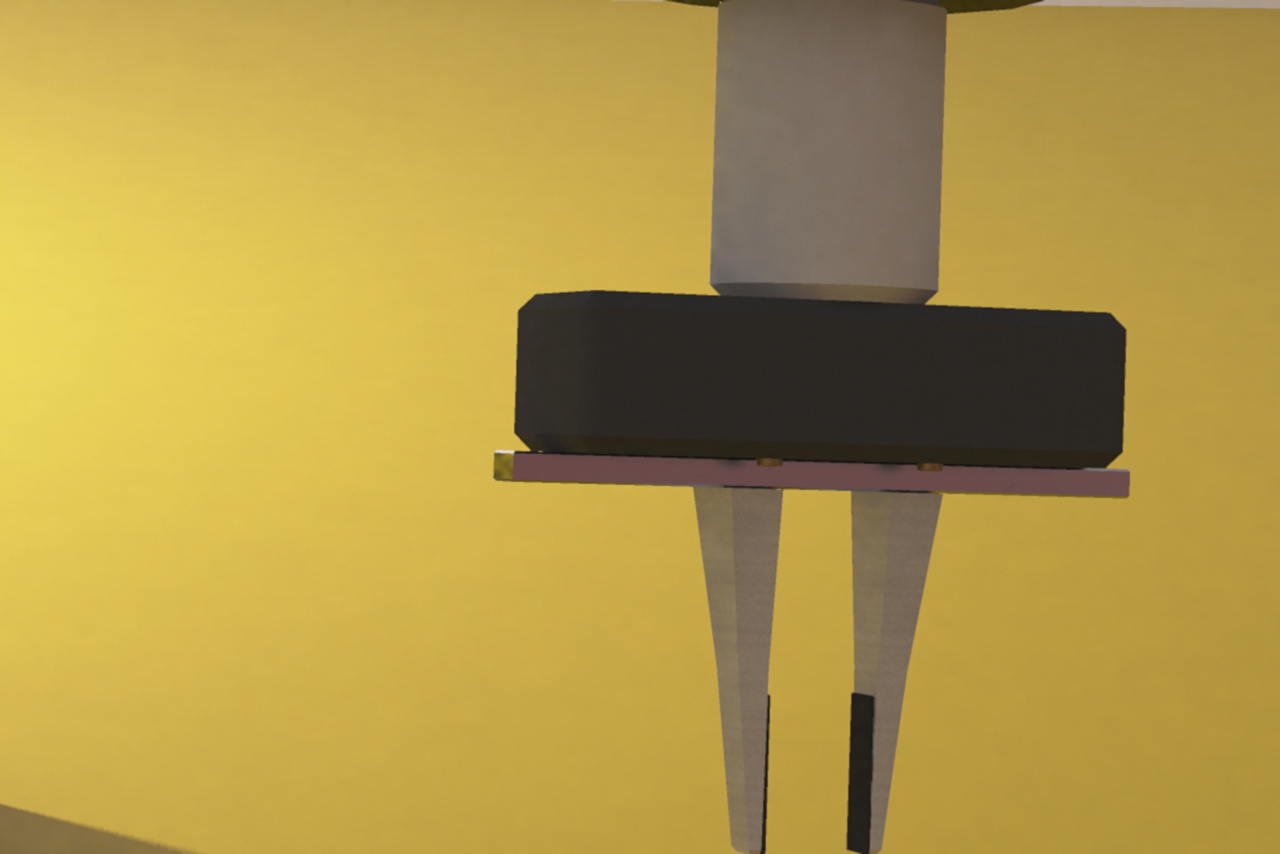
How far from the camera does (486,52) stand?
14.279 ft

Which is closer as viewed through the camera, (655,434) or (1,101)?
(655,434)

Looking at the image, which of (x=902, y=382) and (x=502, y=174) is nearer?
(x=902, y=382)

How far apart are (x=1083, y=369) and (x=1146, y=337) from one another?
2.235 m

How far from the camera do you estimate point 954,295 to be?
3.188 m

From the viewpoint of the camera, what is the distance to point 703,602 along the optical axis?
232.7 centimetres

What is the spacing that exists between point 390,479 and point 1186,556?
0.484m

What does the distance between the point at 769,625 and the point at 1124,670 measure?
4.626 ft

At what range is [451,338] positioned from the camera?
9.781 feet

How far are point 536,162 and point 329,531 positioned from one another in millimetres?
1293

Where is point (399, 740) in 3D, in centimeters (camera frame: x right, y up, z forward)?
(-11.7, -15.2, 206.6)

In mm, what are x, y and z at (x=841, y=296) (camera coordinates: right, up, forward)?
(39, 25, 826)

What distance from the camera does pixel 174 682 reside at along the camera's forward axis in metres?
2.149

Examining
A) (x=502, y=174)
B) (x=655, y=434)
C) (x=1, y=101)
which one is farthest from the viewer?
(x=1, y=101)

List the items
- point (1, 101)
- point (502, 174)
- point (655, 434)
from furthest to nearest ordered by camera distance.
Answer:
point (1, 101)
point (502, 174)
point (655, 434)

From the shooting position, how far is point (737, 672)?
83.4cm

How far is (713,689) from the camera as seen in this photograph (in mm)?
2167

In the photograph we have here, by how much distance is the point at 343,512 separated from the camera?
2495mm

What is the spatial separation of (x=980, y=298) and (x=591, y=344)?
238.9 centimetres

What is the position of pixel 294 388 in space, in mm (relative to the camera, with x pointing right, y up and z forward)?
(-228, 25, 2811)

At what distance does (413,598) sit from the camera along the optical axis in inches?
91.22

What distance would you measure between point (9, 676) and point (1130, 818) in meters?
0.575
